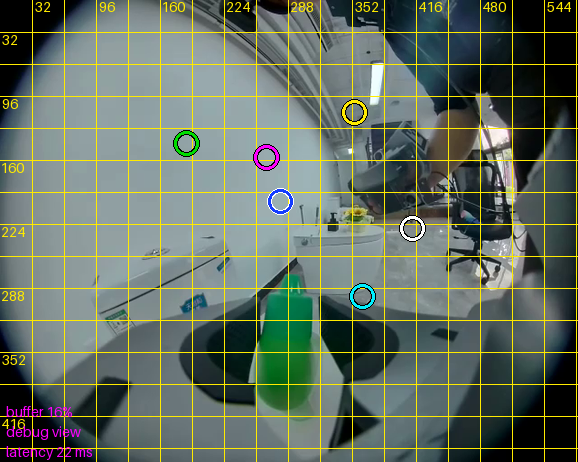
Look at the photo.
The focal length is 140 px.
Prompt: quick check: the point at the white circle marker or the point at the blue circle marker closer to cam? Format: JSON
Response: {"value": "point at the blue circle marker"}

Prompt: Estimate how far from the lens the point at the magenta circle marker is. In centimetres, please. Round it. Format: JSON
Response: {"value_cm": 115}

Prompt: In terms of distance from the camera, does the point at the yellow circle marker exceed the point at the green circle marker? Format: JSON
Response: {"value": true}

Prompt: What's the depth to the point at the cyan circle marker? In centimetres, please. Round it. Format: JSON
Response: {"value_cm": 104}

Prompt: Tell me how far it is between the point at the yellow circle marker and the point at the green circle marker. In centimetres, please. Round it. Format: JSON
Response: {"value_cm": 450}

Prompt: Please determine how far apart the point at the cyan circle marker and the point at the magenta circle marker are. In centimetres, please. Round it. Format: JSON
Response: {"value_cm": 151}

